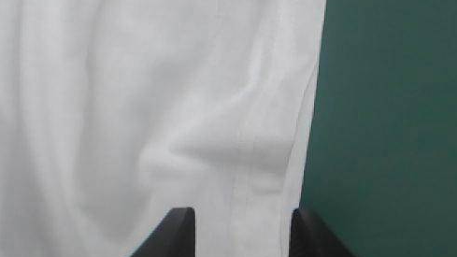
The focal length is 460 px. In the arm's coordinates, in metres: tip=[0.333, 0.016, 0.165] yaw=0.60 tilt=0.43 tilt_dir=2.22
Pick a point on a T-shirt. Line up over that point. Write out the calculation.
T-shirt: pixel (108, 106)
Spot straight below the gripper: (243, 205)
Gap right in the image: about -0.059 m
Gap up in the image: about 0.043 m
Image right, in the arm's axes = (cos(yaw), sin(yaw)) = (cos(0.60), sin(0.60)) = (0.825, 0.565)
Image up, in the arm's axes = (-sin(yaw), cos(yaw)) = (-0.565, 0.825)
Move = gap right * image right + gap up * image up = -0.059 * (0.825, 0.565) + 0.043 * (-0.565, 0.825) = (-0.073, 0.002) m
New position = tip + move = (0.333, 0.016) + (-0.073, 0.002) = (0.260, 0.018) m
Length of the move = sqrt((-0.073)^2 + 0.002^2) = 0.073 m
Already lined up (within 0.02 m)? 0.073 >= 0.02, so no
